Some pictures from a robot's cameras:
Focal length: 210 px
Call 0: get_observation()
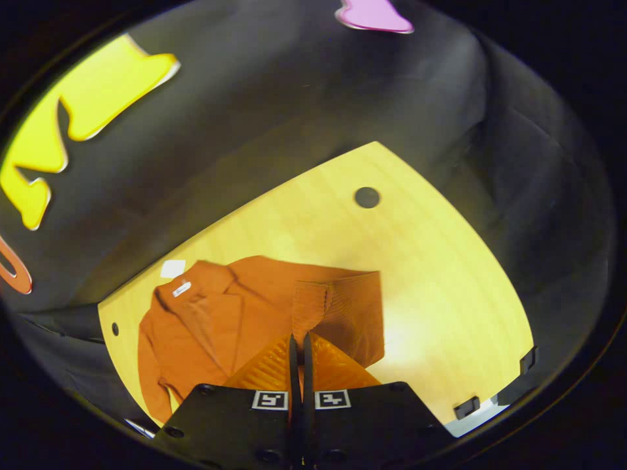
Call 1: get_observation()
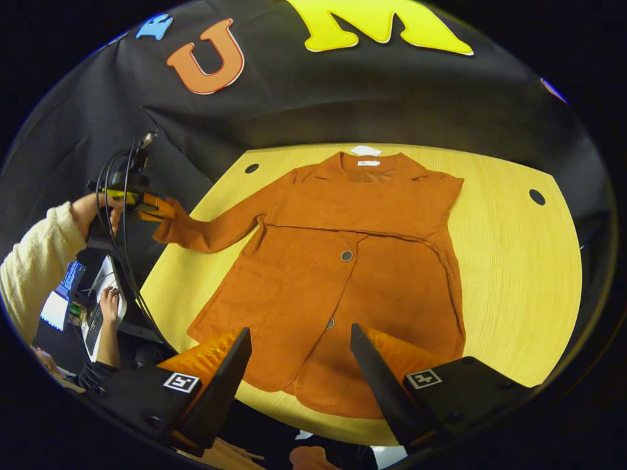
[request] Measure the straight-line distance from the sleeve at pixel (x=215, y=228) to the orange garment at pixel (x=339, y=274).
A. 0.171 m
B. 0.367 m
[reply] B. 0.367 m
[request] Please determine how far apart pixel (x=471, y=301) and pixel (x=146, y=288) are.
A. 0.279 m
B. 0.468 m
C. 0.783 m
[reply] C. 0.783 m
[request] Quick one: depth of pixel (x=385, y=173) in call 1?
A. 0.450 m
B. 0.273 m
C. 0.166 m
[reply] A. 0.450 m
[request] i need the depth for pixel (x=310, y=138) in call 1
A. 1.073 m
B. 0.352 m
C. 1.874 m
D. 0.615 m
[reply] D. 0.615 m
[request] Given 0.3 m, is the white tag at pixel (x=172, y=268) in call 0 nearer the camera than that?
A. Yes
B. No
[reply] B. No
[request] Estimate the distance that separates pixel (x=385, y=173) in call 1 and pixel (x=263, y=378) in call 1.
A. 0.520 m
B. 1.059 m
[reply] A. 0.520 m
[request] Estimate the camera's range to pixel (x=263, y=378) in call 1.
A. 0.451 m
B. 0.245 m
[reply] B. 0.245 m
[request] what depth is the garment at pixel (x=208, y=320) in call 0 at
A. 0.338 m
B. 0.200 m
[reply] A. 0.338 m
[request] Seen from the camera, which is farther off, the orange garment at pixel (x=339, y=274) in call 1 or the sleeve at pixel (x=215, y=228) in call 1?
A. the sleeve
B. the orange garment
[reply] A. the sleeve
